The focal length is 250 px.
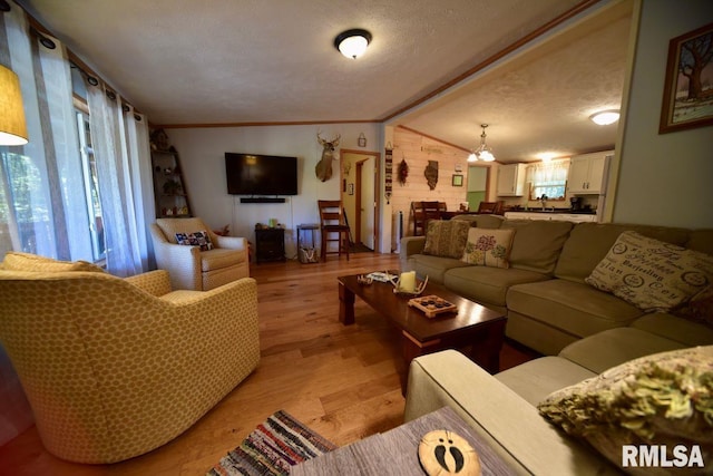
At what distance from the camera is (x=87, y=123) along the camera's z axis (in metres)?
2.28

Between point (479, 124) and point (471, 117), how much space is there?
0.31 m

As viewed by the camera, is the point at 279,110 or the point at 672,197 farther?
the point at 279,110

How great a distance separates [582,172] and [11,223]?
6.82 meters

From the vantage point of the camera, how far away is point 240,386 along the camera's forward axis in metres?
1.39

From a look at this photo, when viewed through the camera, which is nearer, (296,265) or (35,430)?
(35,430)

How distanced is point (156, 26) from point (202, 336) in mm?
2295

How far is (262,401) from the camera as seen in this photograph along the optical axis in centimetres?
129

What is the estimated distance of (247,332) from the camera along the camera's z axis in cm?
136

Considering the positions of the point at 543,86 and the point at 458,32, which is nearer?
the point at 458,32

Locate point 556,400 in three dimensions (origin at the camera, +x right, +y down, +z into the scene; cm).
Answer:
(43, 35, 54)

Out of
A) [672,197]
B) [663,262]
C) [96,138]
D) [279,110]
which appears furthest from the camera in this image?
[279,110]

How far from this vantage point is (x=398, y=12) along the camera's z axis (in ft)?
6.38

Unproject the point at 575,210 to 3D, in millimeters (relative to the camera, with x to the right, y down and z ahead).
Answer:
(4003, -509, 4621)

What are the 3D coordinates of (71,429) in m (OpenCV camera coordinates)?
(-1.04, 0.70, 0.92)

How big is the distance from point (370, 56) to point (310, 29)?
69 centimetres

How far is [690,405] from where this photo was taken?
0.33 meters

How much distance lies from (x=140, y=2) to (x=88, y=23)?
0.50 metres

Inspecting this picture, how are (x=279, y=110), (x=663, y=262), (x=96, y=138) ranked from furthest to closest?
(x=279, y=110) > (x=96, y=138) > (x=663, y=262)

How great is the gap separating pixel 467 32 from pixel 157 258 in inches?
144

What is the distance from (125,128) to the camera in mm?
2850

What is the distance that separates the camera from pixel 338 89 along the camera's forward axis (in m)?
3.18

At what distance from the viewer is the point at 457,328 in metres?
1.21
